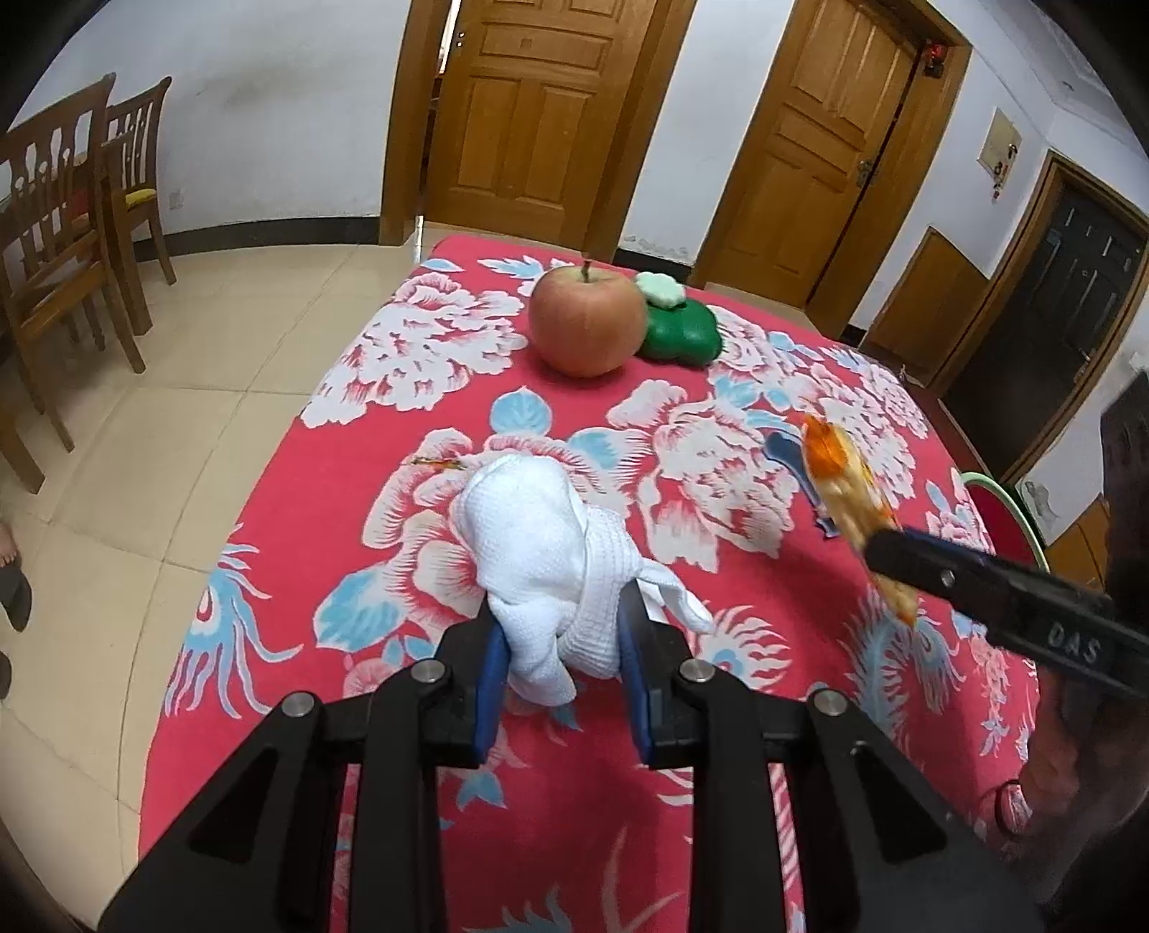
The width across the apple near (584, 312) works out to 6.6 cm.
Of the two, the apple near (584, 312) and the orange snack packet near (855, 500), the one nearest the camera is the orange snack packet.
